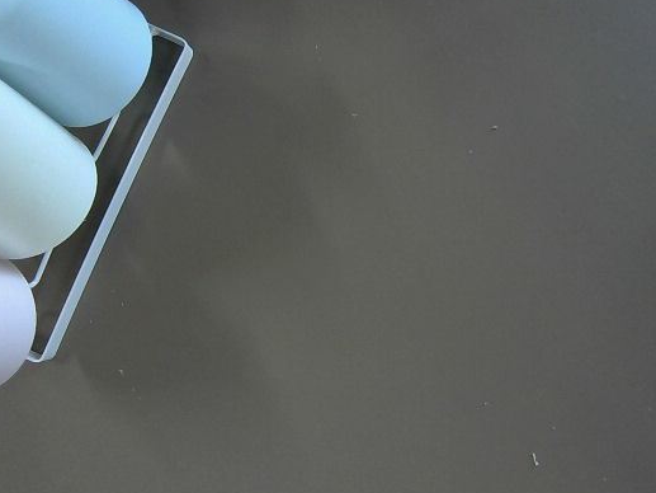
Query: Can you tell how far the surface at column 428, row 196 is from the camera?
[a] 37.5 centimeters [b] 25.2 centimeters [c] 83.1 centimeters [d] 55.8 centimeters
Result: a
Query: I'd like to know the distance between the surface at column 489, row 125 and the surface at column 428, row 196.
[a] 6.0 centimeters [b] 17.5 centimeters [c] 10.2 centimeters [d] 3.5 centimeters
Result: a
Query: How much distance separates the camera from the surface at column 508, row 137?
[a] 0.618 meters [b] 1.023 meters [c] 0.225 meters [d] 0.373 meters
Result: d
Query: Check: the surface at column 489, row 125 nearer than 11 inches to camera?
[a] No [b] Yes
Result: a
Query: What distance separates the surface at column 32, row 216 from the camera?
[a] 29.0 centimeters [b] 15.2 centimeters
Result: a
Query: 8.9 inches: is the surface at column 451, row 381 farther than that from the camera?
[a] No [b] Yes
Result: b
